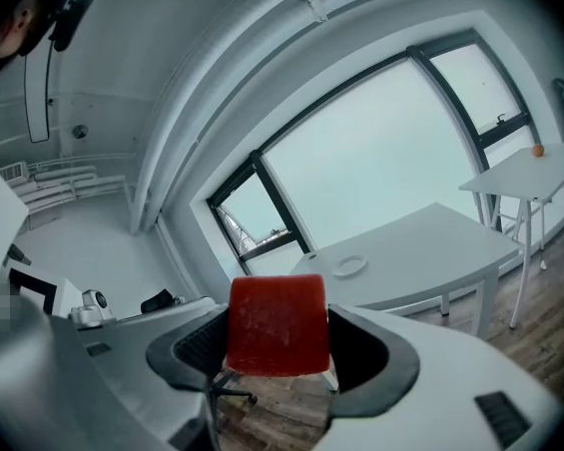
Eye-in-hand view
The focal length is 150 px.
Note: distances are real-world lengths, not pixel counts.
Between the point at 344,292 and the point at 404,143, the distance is one thousand one hundred fifteen millimetres.
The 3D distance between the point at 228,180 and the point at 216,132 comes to five hundred thirty-seven millimetres.
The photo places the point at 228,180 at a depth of one thousand five hundred thirty-six millimetres.
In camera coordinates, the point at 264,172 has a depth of one thousand three hundred four millimetres.
